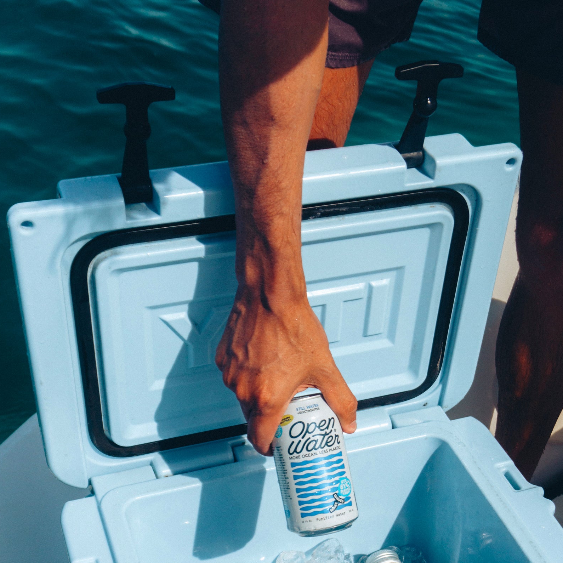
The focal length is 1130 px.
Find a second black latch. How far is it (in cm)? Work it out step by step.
Pixel: (136, 133)
Edge pixels: (135, 203), (136, 83)
Apparent span = √((136 - 135)² + (203 - 83)²) = 120 px
True span ≈ 10.8 cm
Depth = focal length × true span / apparent span = 1130 × 10.8 / 120 = 101.7 cm
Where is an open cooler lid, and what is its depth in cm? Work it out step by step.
Pixel: (183, 290)
Edge pixels: (30, 348), (502, 232)
Apparent span = √((502 - 30)² + (348 - 232)²) = 486 px
True span ≈ 48.8 cm
Depth = focal length × true span / apparent span = 1130 × 48.8 / 486 = 113.5 cm
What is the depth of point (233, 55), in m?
1.030
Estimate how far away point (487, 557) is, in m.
1.213
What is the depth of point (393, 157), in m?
1.110
